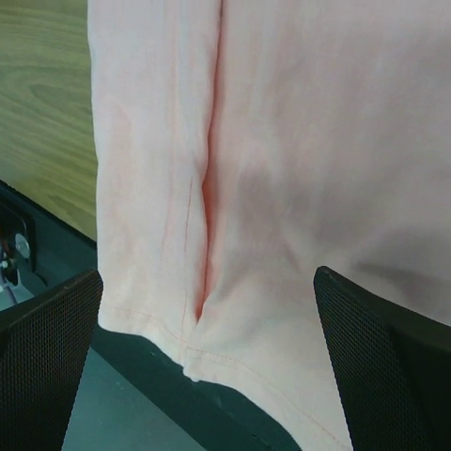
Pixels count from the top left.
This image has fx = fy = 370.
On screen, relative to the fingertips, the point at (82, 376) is lower.
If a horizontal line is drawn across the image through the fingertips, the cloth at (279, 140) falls above it.
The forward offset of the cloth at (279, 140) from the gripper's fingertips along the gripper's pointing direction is 6 centimeters.
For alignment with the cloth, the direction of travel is right.
